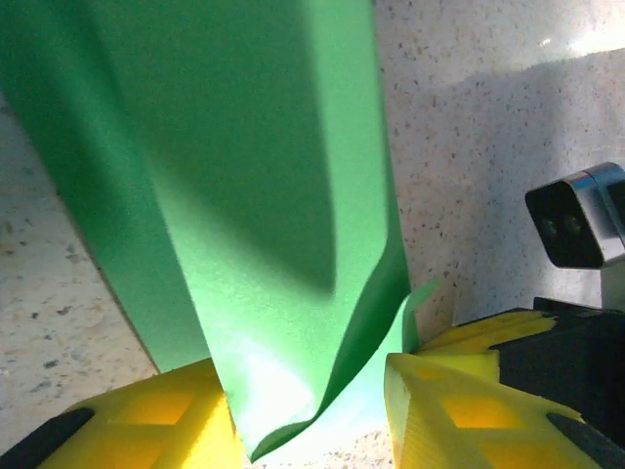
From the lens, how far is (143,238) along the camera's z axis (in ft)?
0.276

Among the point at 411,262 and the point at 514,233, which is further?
the point at 514,233

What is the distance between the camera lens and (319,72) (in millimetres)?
105

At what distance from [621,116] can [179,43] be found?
1.421 ft

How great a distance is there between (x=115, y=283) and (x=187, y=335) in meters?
0.022

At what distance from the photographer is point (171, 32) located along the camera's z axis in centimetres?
8.0

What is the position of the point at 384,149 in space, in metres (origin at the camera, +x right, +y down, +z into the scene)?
(0.025, -0.030, 0.133)

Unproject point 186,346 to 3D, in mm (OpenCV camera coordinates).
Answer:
(-32, 28, 95)

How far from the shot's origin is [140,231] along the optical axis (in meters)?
0.083

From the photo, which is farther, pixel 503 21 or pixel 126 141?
pixel 503 21

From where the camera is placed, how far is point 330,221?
0.386 feet

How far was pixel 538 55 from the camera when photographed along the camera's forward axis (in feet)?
0.697

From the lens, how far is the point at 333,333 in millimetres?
125

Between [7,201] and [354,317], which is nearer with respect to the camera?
[7,201]

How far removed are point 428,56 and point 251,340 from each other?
123 mm

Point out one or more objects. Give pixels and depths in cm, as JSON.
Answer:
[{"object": "paper", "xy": [265, 225], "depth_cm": 10.2}]

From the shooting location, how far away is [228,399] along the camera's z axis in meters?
0.073

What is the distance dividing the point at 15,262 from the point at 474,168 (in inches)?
7.02
